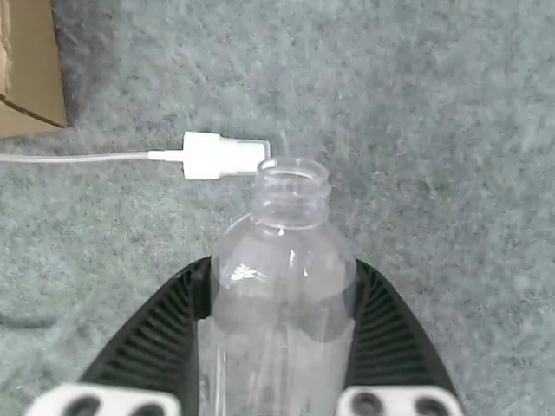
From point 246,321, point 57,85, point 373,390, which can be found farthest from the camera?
point 57,85

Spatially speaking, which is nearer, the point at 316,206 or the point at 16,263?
the point at 316,206

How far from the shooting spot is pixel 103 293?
0.203 meters

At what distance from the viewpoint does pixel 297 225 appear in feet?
0.410

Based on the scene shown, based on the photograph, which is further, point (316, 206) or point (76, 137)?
point (76, 137)

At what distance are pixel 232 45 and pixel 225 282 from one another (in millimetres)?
140

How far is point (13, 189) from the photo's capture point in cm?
20.2

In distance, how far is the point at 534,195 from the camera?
0.215m

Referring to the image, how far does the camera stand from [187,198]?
0.207 metres

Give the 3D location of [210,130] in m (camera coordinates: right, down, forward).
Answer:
(-0.040, -0.042, 0.208)

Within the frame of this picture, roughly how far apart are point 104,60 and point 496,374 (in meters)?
0.269

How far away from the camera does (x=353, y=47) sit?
211 millimetres

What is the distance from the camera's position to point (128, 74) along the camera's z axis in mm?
206

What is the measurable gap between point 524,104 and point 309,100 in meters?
0.118

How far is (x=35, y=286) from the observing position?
20.1 cm

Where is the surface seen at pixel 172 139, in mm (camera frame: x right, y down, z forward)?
(-60, -37, 207)

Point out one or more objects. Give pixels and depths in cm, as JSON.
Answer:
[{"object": "bench", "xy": [451, 104], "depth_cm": 21.3}]

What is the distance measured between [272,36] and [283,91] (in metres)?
0.030
